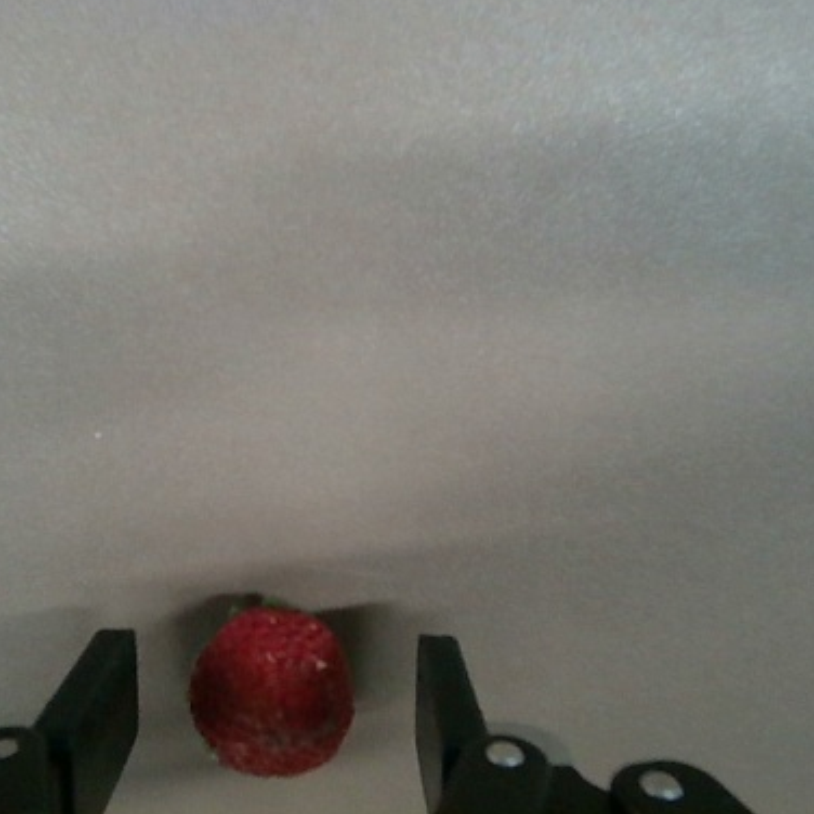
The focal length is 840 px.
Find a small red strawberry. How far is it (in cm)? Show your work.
Location: (269, 683)
Endpoints: (271, 607), (271, 776)
Size in the image = 776 - 607 = 169 px
True size ≈ 3.0 cm
Distance = focal length · true size / size in the image = 840 · 3.0 / 169 = 14.9 cm
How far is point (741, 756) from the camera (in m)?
0.181
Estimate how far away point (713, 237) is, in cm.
15.7
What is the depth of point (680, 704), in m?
0.178
